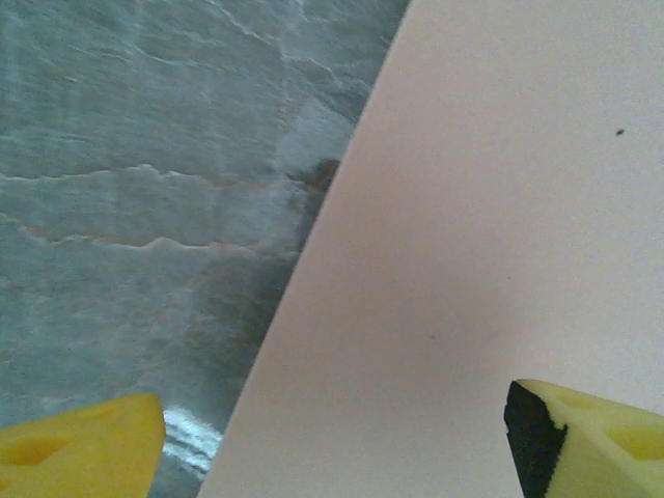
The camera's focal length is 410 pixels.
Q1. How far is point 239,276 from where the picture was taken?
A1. 12.5 cm

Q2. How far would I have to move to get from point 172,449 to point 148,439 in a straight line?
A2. 5.7 cm

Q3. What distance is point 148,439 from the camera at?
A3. 8.5 cm

